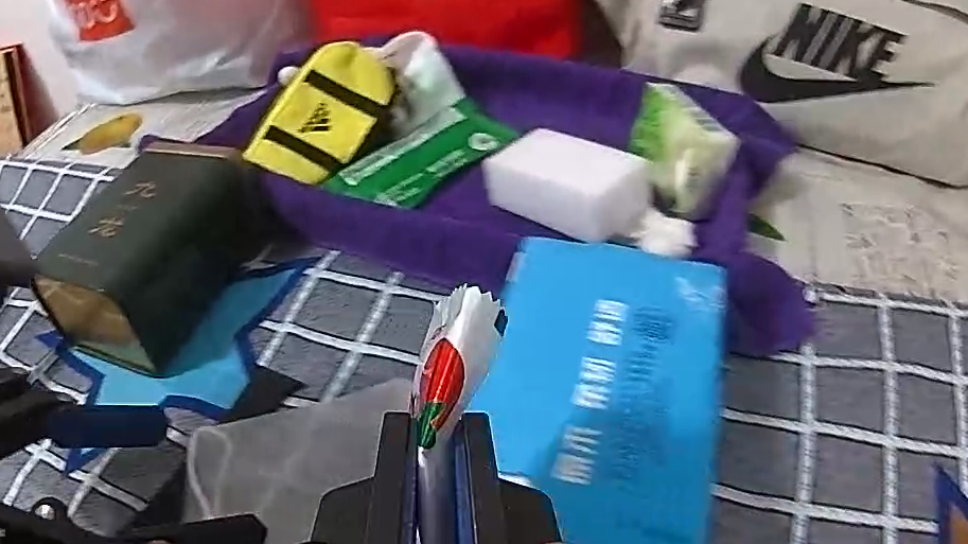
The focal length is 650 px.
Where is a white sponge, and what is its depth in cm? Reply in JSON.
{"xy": [577, 188], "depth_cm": 32.5}
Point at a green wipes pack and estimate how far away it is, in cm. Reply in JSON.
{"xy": [459, 135], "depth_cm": 42.5}
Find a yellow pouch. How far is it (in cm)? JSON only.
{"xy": [329, 110], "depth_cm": 41.6}
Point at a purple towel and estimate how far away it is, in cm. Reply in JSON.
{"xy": [459, 235], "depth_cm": 31.3}
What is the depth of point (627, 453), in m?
0.187
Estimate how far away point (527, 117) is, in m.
0.455
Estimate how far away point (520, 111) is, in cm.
46.1
